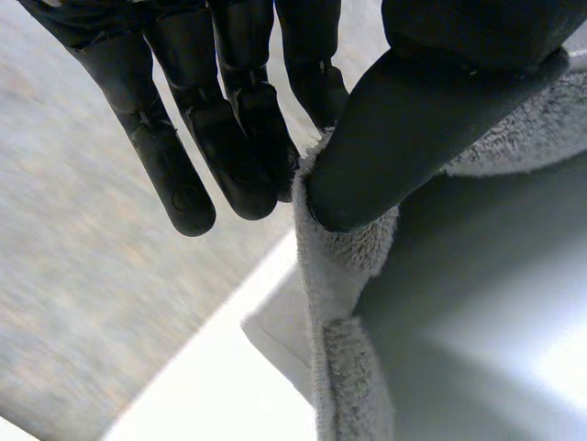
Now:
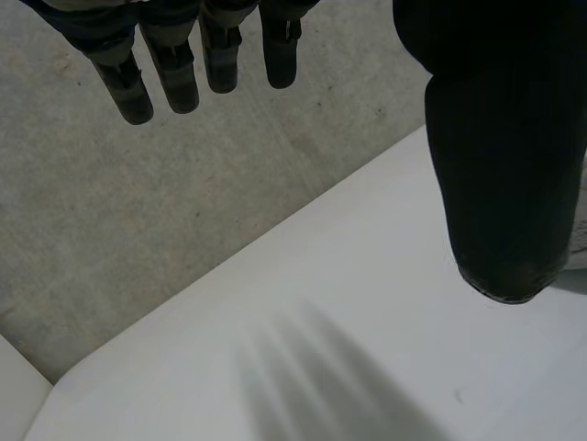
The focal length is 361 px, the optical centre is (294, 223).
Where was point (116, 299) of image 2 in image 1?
[137, 348]
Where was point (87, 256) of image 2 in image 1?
[92, 304]
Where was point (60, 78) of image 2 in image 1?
[16, 100]
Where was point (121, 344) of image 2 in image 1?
[153, 400]
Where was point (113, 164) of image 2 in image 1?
[100, 190]
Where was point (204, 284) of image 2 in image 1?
[236, 308]
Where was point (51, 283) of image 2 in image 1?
[56, 345]
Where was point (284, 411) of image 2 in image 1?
out of view
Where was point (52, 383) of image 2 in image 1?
out of view
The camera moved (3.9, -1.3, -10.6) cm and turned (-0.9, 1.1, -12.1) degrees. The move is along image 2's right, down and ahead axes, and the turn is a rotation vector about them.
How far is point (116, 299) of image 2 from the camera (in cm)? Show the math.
Match in image 1: (137, 348)
Lens distortion: small
Without the rotation = (137, 348) rotated by (0.9, -1.1, 12.1) degrees = (107, 306)
Shift in x = 107 - 116 = -9 px, too small to triangulate
Depth by eye ~ 62.8 cm
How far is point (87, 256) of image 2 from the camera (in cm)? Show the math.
Match in image 1: (92, 304)
Lens distortion: small
Without the rotation = (92, 304) rotated by (0.9, -1.1, 12.1) degrees = (71, 254)
Shift in x = 71 - 87 = -16 px
Pixels from centre = 71 - 294 = -223 px
Depth = (focal length * move right - pixels from centre * move ahead) / shift = (361 * 3.9 - (-223) * (-10.6)) / (-16) = (1407.9 - 2363.8) / (-16) = -955.9 / (-16) = 59.7 cm
